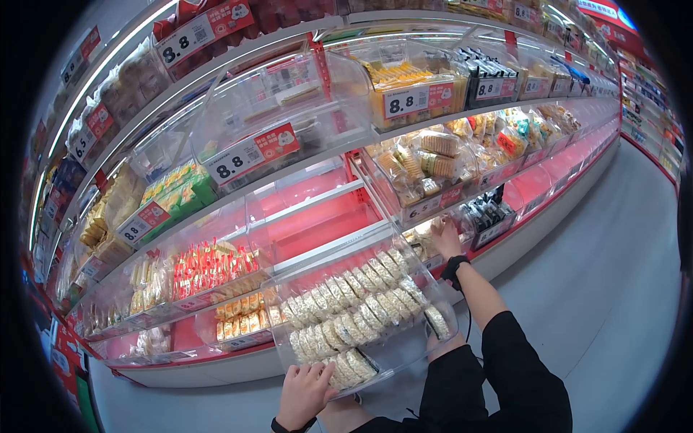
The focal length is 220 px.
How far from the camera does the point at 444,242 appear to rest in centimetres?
52.0

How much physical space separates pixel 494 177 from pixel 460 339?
0.45 meters

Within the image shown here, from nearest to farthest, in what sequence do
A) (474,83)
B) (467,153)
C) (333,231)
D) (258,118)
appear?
1. (474,83)
2. (467,153)
3. (258,118)
4. (333,231)

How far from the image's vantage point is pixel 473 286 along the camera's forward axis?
40.6 cm

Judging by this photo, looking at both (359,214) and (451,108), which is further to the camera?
(359,214)

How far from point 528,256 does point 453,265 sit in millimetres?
697

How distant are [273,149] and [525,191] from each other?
0.99 meters

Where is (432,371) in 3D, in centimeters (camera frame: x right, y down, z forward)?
(18.0, 36.0, 41.8)

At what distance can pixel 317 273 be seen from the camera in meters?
0.52

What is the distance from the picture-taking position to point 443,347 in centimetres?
43.0

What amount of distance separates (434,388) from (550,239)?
95.2 centimetres

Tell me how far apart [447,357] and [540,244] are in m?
0.83

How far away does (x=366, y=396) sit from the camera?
68.9 centimetres

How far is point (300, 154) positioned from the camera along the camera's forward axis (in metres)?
0.39

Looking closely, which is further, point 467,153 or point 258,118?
point 258,118

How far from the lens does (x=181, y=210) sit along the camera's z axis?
351 millimetres

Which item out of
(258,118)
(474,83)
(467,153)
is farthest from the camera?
(258,118)

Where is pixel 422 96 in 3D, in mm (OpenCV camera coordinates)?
(126, -241, 369)

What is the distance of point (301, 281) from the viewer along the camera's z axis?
0.51 metres

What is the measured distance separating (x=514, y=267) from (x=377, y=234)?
0.75m

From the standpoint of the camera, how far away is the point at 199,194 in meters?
0.35

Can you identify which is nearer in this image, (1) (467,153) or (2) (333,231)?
(1) (467,153)

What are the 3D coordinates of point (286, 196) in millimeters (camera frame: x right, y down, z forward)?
(-404, -140, 1217)
